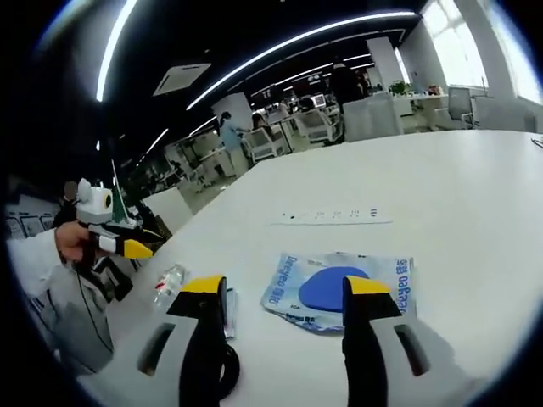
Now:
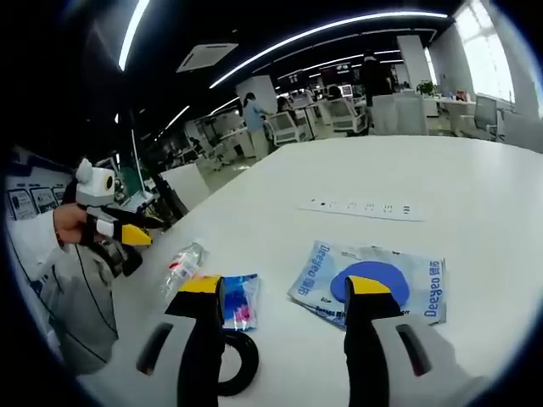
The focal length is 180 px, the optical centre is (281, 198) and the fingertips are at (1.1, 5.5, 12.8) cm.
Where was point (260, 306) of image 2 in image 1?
[237, 316]
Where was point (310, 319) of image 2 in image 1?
[281, 325]
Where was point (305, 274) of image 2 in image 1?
[275, 284]
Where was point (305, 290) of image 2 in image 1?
[276, 299]
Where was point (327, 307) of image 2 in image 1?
[296, 313]
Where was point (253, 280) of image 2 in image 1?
[229, 293]
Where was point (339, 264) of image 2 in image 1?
[306, 272]
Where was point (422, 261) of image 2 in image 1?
[389, 261]
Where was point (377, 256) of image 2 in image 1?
[343, 261]
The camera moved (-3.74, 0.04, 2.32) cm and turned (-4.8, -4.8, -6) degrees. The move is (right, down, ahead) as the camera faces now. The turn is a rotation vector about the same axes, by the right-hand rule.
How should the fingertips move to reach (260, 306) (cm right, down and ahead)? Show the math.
In image 1: (237, 316)
Lens distortion: too large to triangulate
Depth by eye: about 23.9 cm
Right of the camera: about -3.2 cm
Down from the camera: about 16.6 cm
From the fingertips = (right, down, depth) - fingertips = (-3.2, 16.6, 23.9) - (1.1, 5.5, 12.8) = (-4.3, 11.1, 11.1) cm
Between the fingers? no
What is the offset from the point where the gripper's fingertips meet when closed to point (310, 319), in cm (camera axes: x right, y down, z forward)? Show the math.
In image 1: (281, 325)
Lens distortion: too large to triangulate
Depth by eye: about 19.8 cm
Right of the camera: about 3.9 cm
Down from the camera: about 16.2 cm
From the fingertips = (right, down, depth) - fingertips = (3.9, 16.2, 19.8) - (1.1, 5.5, 12.8) = (2.8, 10.7, 7.0) cm
Between the fingers? no
